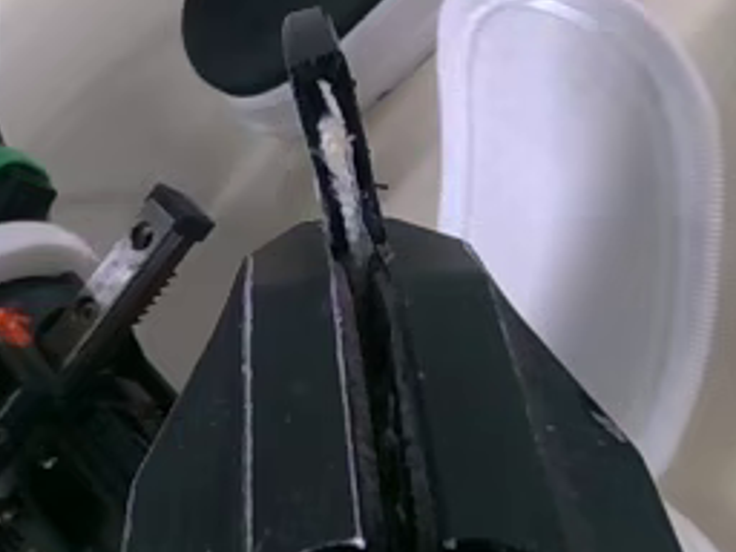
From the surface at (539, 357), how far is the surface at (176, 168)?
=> 0.281 meters.
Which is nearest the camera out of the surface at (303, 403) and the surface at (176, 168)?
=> The surface at (303, 403).
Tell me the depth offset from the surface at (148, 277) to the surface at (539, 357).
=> -0.144 meters.
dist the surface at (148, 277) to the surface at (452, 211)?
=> 0.083 meters.
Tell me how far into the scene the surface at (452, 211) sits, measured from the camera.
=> 0.160 meters.
